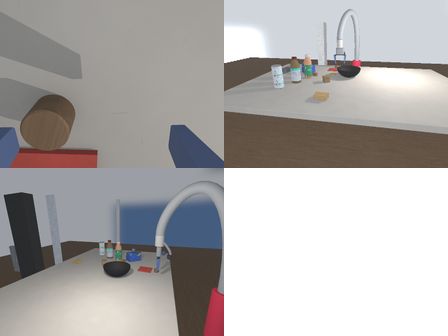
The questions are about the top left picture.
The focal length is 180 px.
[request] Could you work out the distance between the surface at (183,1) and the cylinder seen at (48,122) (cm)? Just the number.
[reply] 10.5
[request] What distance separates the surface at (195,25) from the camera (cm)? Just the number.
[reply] 10.8
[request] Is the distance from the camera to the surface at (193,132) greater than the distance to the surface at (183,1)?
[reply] yes
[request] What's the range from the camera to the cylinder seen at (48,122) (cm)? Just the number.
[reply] 10.3
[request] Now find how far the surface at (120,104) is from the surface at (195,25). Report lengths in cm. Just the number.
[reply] 6.9
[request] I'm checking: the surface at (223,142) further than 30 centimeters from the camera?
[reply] no
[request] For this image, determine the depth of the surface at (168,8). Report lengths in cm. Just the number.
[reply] 10.4
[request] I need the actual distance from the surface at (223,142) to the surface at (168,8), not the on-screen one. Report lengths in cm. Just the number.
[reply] 11.2
